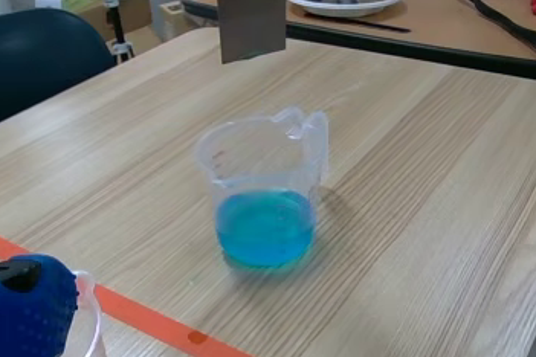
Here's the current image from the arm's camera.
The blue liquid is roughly 2.8 inches across.
